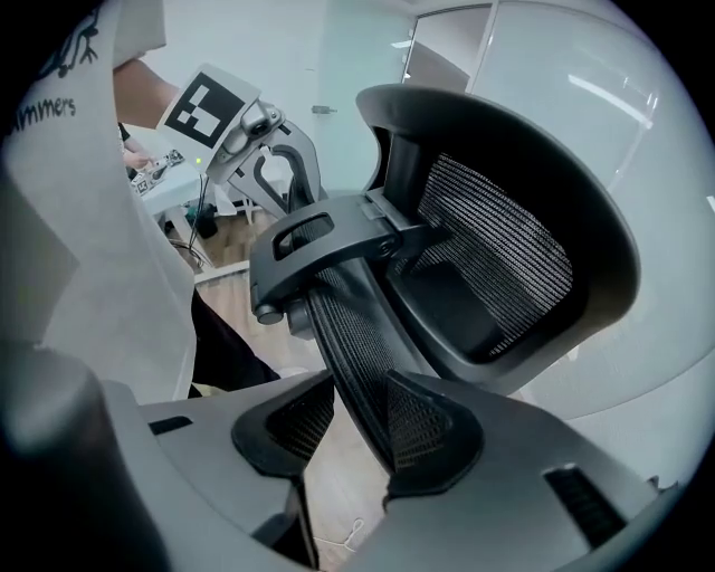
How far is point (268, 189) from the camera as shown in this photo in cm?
17.5

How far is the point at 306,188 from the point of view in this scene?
0.614 feet

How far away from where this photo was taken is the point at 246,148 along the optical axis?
0.130m

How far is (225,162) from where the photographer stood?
0.422 feet

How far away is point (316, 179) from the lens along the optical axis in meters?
0.184

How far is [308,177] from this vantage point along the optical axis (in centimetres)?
17.7

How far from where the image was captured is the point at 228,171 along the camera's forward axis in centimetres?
13.6

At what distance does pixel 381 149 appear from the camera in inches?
5.34

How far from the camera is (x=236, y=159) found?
13.2cm
